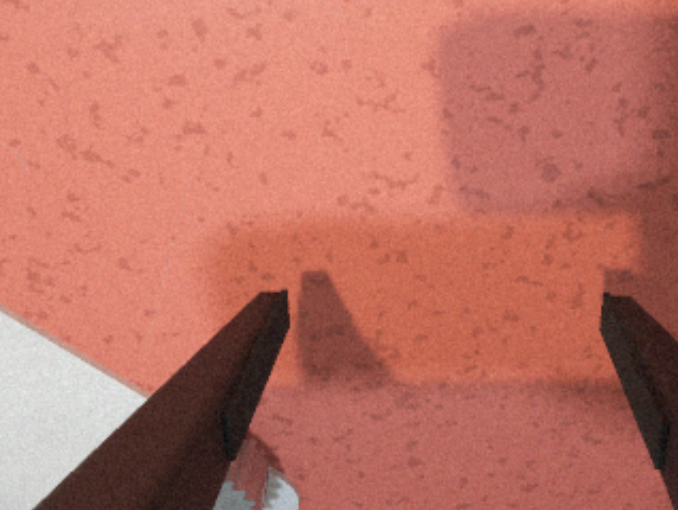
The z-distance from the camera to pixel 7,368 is 19.7 centimetres.
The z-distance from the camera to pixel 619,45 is 13.3 centimetres.
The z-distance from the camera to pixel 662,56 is 13.4 centimetres.
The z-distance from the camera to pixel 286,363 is 19.7 centimetres.
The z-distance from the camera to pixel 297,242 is 17.0 centimetres.
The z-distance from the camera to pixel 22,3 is 13.5 centimetres.
